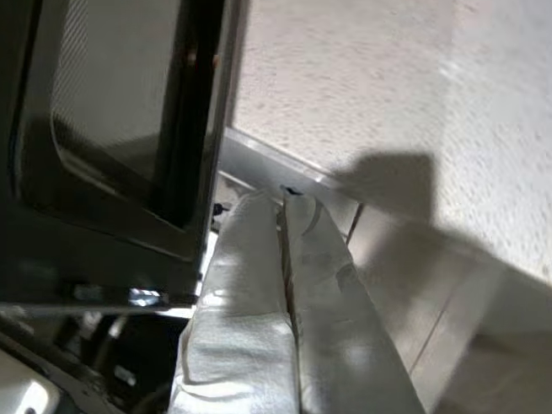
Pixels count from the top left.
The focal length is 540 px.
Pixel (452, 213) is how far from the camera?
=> Maybe 38.2 centimetres.
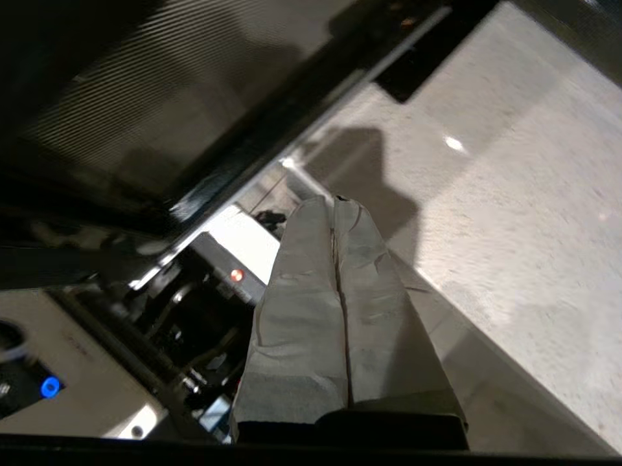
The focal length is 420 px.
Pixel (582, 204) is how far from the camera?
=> Maybe 34.9 centimetres.
